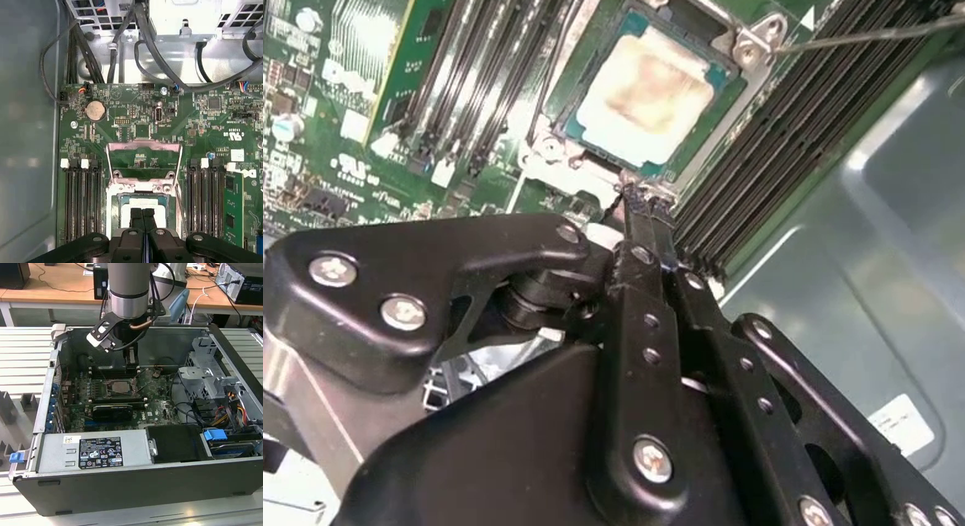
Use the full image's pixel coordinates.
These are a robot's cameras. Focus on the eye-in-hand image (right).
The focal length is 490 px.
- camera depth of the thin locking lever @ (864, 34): 18.1 cm
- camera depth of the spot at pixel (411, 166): 18.7 cm
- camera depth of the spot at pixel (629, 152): 20.0 cm
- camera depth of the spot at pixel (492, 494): 5.6 cm
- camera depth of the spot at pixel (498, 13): 17.0 cm
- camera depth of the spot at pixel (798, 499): 6.9 cm
